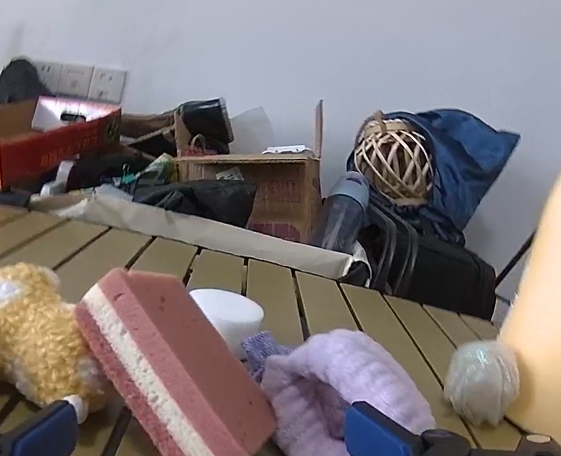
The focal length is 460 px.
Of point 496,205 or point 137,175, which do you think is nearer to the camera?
point 137,175

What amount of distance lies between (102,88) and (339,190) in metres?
0.677

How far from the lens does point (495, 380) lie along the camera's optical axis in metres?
0.300

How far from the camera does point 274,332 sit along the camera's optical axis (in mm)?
390

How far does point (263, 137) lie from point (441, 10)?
61.2cm

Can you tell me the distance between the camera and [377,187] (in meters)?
1.020

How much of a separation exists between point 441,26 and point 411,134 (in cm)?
35.3

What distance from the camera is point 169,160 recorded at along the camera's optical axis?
788 mm

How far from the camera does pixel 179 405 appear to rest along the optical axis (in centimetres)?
17.5

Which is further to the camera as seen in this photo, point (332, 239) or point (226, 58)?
point (226, 58)

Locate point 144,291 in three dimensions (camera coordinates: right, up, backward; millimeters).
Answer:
(-60, -28, -197)

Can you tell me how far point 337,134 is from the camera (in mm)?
1120

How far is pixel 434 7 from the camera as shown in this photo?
1077 millimetres

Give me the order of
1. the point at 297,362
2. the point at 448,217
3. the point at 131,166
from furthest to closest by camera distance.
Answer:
the point at 448,217, the point at 131,166, the point at 297,362

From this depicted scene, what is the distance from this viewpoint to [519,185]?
1.163 m

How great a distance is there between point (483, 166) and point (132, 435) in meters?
0.964

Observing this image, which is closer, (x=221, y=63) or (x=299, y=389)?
(x=299, y=389)

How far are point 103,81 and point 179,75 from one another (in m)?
0.196

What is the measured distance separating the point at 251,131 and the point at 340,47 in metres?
0.336

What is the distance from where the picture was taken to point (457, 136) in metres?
0.998

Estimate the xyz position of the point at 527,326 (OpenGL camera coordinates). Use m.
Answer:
(0.207, -0.072, -0.339)

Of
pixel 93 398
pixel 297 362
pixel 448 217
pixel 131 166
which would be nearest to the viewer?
pixel 93 398

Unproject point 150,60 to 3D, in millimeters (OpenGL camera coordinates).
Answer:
(-306, 423, -1065)
